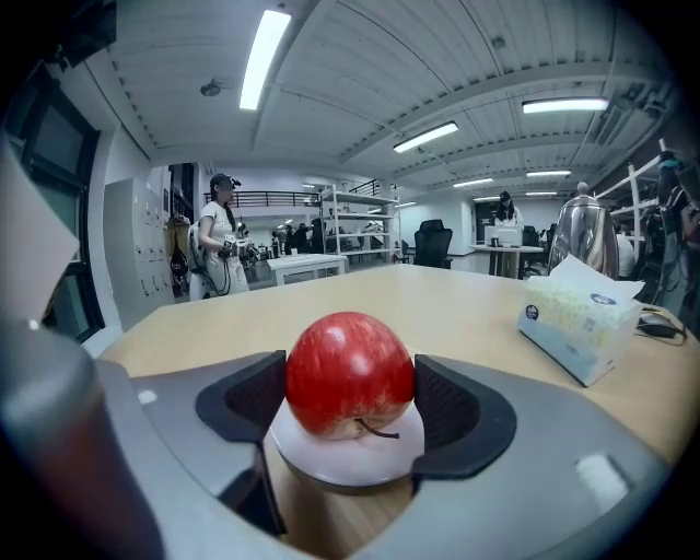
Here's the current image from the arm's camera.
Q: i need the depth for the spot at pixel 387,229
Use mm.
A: 4348 mm.
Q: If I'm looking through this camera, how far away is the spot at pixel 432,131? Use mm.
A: 1840 mm.
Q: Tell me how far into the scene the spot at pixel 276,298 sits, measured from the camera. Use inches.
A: 16.5 in.
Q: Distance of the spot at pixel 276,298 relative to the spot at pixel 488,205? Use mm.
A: 6589 mm.
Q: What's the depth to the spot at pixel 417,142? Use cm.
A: 218.3 cm.
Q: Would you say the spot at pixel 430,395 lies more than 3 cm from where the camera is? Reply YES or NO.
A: YES.
